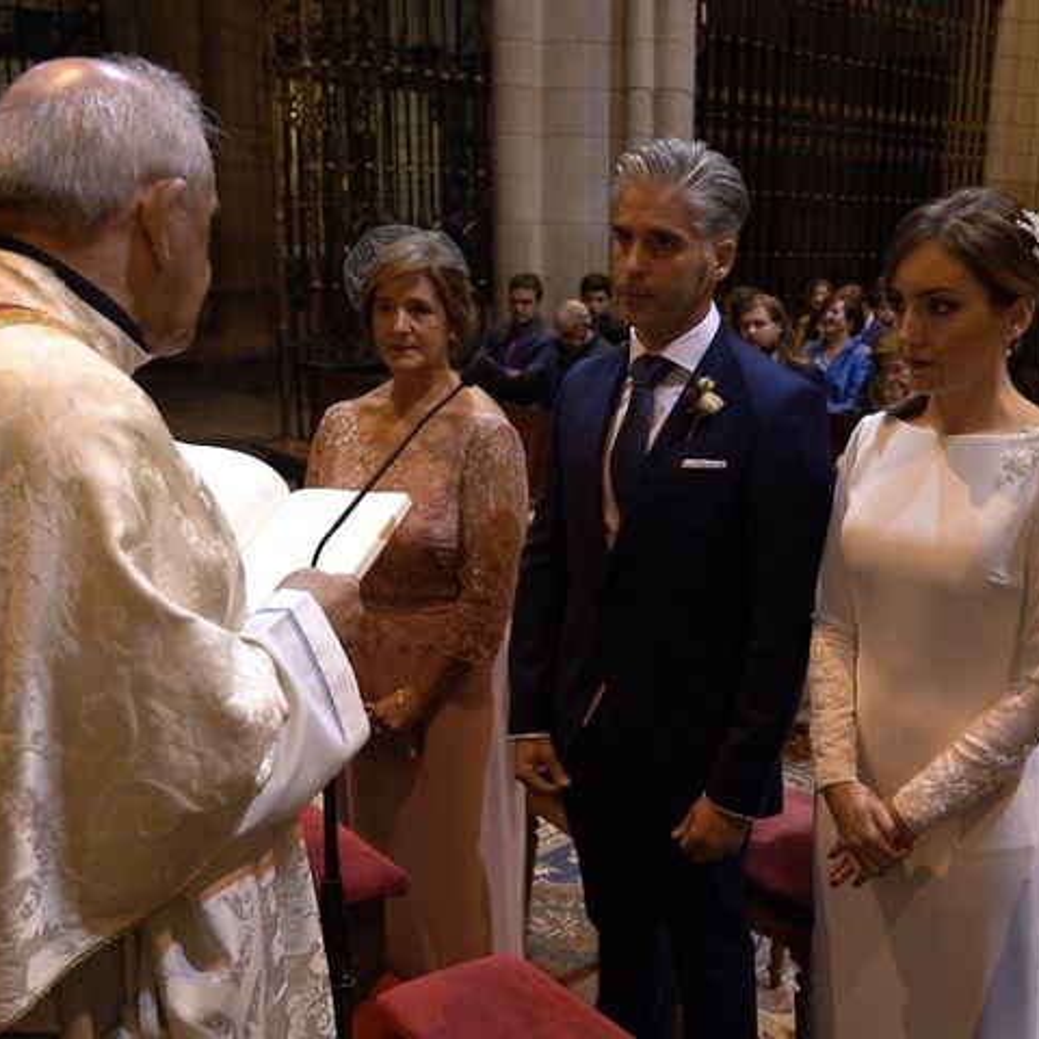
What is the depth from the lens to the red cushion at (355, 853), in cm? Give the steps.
Opposite edges: (302, 814), (403, 893)
Real size across the view ≈ 24.4 cm
Size in the image = √((403 − 302)² + (893 − 814)²) = 128 px
Focal length ≈ 1250 px
Depth = focal length × real size / size in the image = 1250 × 24.4 / 128 = 238.3 cm
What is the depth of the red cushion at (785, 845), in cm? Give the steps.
Opposite edges: (793, 784), (792, 903)
Real size across the view ≈ 23.2 cm
Size in the image = √((793 − 792)² + (903 − 784)²) = 119 px
Depth = focal length × real size / size in the image = 1250 × 23.2 / 119 = 243.7 cm
